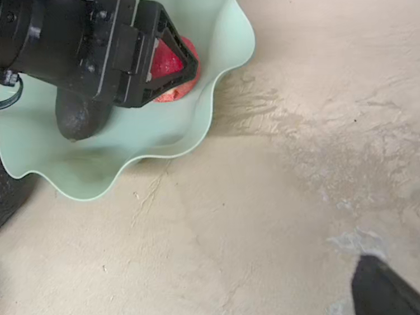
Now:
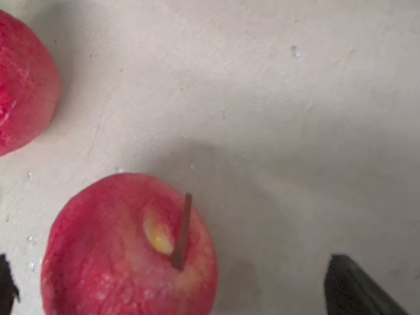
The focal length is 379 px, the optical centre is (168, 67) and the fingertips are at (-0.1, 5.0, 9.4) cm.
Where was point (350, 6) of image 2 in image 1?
[127, 237]
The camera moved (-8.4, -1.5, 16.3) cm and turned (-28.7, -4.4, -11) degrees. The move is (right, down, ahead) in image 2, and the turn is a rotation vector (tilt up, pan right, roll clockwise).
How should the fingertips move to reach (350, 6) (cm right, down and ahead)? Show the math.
Match in image 1: (127, 237)
Lens distortion: small
With the camera's turn undone = (127, 237) rotated by (28.7, 4.4, 11) degrees = (147, 30)
Disparity in x = 147 - 350 = -203 px
Pixels from centre = 147 - 168 = -21 px
Depth = (focal length * move right - pixels from centre * move ahead) / disparity = (379 * (-8.4) - (-21) * 16.3) / (-203) = (-3183.6 - (-342.3)) / (-203) = -2841.3 / (-203) = 14.0 cm
Right of the camera ~ 6.7 cm
Down from the camera ~ -2.1 cm
Offset = (right, down, depth) - fingertips = (6.7, -2.1, 14.0) - (-0.1, 5.0, 9.4) = (6.8, -7.1, 4.6) cm
If I closed now, would that point be between the fingertips? no
